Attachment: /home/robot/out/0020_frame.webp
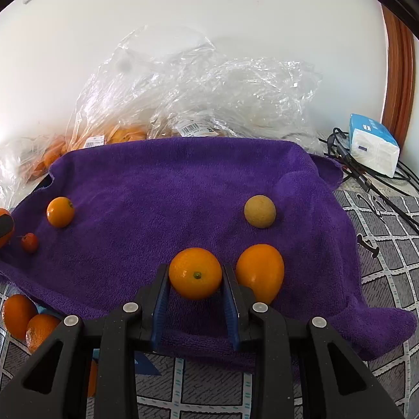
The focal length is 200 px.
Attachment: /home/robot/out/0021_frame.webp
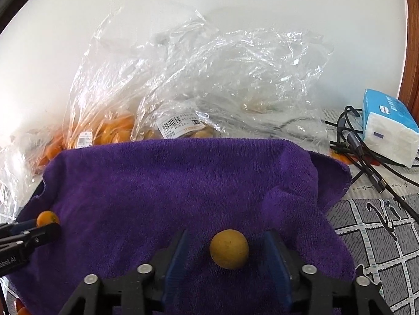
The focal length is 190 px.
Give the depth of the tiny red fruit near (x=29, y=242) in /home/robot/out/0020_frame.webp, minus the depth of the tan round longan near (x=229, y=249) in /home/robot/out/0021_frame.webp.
4.7 cm
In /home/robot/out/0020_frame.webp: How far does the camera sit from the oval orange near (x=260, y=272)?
10.7 cm
